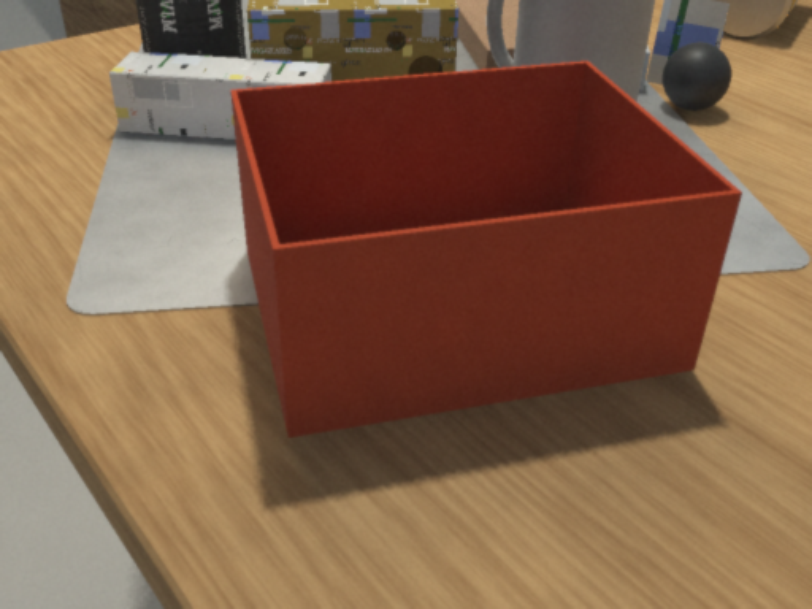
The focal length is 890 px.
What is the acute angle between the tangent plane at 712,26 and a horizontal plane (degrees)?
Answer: 80
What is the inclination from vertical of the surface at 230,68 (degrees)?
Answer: 90
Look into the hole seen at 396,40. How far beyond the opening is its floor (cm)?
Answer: 1.0
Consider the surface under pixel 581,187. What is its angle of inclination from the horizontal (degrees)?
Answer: 90
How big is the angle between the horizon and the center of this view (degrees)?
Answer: 36
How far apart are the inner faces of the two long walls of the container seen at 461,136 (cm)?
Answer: 12.9
